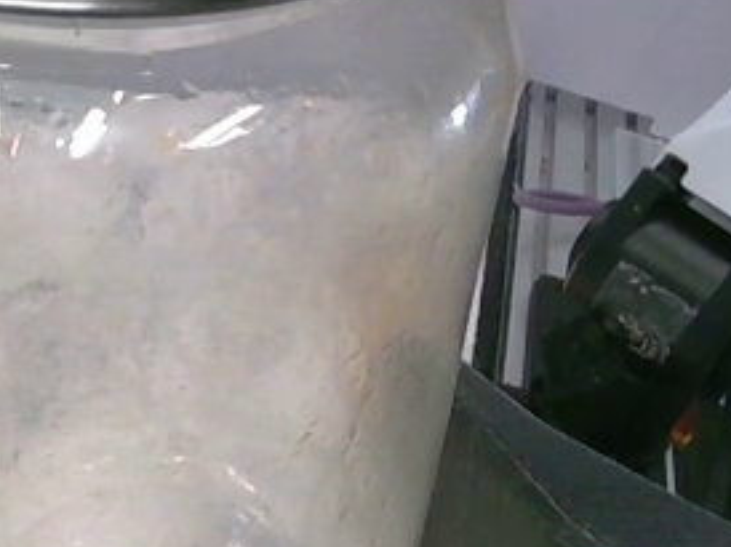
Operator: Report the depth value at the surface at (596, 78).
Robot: 77 centimetres.
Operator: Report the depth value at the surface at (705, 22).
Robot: 73 centimetres.
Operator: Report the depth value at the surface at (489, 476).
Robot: 10 centimetres.
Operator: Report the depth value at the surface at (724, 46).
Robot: 74 centimetres.
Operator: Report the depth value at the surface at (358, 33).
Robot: 7 centimetres.
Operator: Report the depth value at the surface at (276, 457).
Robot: 9 centimetres.
